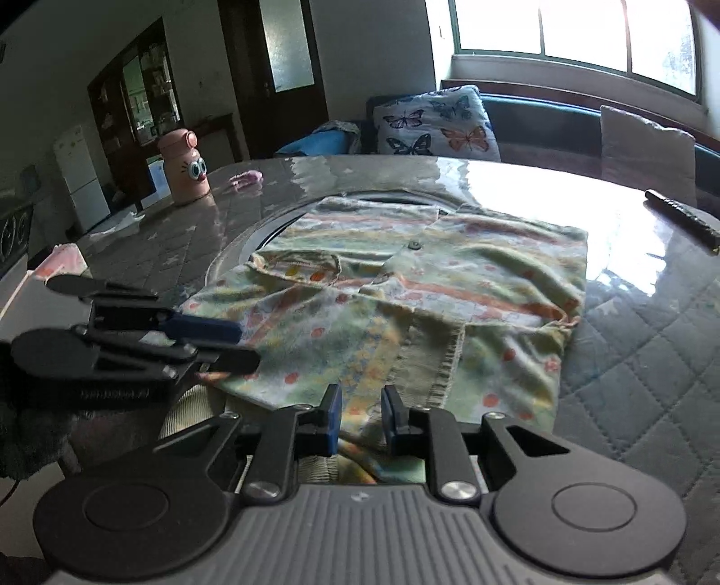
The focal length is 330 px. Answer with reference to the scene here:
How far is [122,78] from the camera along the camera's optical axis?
2813 mm

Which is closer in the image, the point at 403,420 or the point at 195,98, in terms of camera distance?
the point at 403,420

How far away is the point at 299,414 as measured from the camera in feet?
0.319

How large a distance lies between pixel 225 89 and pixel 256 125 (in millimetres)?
463

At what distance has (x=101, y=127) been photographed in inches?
126.35

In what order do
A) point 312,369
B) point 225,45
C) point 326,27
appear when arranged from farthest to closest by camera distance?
1. point 225,45
2. point 326,27
3. point 312,369

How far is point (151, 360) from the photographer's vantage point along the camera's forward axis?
14.5 centimetres

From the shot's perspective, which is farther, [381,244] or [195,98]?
[195,98]

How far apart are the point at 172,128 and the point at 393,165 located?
303.0cm

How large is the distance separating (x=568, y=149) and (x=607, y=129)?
0.276 meters

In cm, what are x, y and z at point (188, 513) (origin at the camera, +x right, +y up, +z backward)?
(-3.1, -3.6, -4.6)

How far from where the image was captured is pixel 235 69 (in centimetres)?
212.6

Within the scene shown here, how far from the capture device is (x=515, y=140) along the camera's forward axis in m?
1.509

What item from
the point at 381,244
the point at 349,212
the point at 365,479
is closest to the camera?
the point at 365,479

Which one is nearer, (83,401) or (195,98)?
(83,401)

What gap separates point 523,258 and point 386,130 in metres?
1.590

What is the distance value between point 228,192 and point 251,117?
2.465m

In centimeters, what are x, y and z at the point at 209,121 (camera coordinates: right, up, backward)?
(-133.7, 170.6, -241.5)

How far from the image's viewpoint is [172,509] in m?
0.046

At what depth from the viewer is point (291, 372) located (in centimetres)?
19.5

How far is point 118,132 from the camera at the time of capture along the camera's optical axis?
3313 millimetres

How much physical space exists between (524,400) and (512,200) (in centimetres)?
33.2

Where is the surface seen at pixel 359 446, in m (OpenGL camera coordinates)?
(0.000, -0.066, -0.157)
